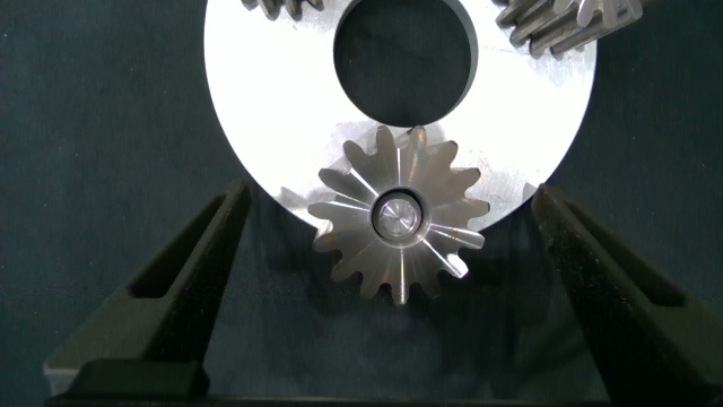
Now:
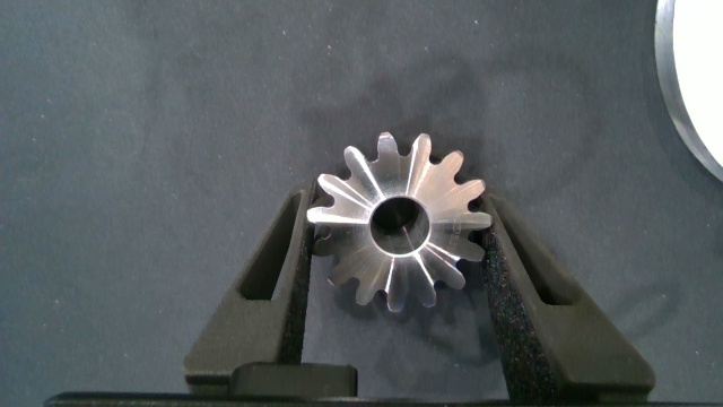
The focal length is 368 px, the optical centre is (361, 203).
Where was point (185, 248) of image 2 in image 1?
out of view
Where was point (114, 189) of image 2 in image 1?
out of view
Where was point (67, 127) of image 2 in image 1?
out of view
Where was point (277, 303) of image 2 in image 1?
on the gripper
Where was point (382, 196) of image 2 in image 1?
moved
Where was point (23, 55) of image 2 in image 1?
out of view
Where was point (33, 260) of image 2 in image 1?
out of view
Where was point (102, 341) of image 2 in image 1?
out of view
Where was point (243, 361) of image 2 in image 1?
on the gripper
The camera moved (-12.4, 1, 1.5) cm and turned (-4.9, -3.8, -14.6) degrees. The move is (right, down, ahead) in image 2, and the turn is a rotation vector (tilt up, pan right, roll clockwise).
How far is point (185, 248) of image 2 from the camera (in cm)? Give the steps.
Match in image 1: out of view, so can't triangulate
Depth by eye ≈ 14.2 cm
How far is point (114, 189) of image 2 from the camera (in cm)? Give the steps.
Match in image 1: out of view, so can't triangulate
Depth by eye ≈ 13.8 cm
